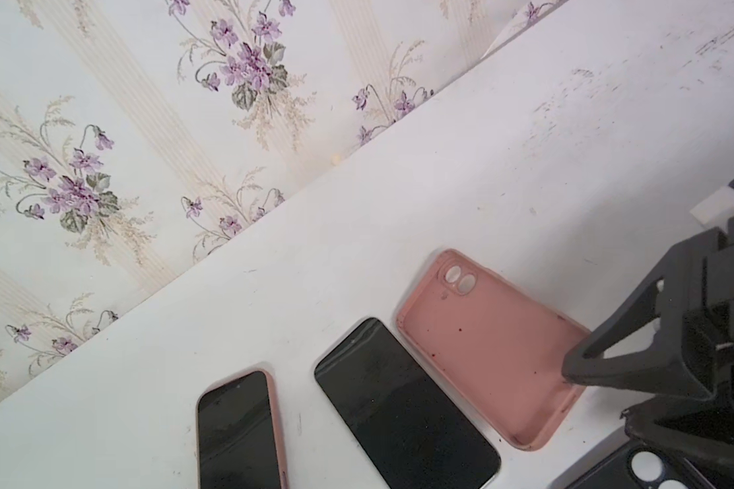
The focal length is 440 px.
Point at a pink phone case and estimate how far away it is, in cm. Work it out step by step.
Pixel: (489, 348)
Opposite edges: (410, 293), (573, 403)
Apparent span = sqrt((573 - 410)**2 + (403 - 293)**2) = 197 px
Actual span ~ 14.1 cm
Depth = focal length * actual span / apparent span = 440 * 14.1 / 197 = 31.5 cm
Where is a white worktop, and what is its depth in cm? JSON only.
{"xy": [608, 133], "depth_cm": 37.9}
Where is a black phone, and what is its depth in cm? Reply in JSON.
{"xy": [403, 420], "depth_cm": 32.2}
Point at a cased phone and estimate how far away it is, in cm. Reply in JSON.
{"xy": [245, 480], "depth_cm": 34.5}
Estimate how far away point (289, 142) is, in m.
0.491
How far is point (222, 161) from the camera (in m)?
0.477
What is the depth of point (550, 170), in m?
0.384
